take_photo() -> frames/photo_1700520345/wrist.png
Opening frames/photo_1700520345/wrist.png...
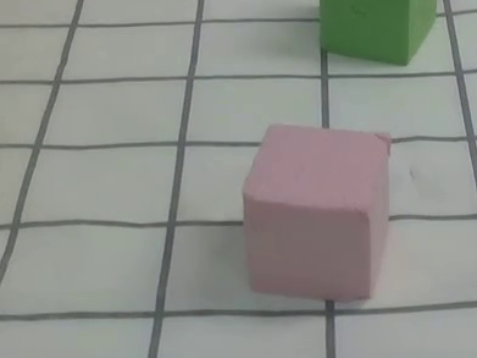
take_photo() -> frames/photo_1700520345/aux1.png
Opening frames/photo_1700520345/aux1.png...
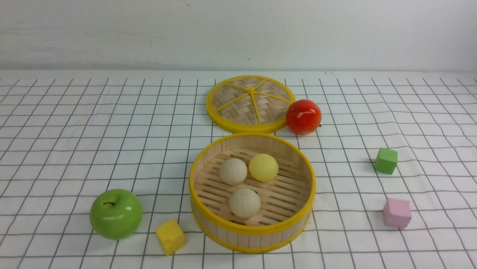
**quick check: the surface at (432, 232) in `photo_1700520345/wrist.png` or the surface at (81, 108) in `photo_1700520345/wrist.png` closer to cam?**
surface at (432, 232) in `photo_1700520345/wrist.png`

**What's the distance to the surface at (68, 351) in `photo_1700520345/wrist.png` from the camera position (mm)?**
300

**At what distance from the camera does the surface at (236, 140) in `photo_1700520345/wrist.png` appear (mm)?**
370

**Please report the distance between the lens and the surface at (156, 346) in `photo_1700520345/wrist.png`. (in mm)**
298

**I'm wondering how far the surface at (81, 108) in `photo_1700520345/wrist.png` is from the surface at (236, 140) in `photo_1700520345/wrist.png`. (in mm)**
59

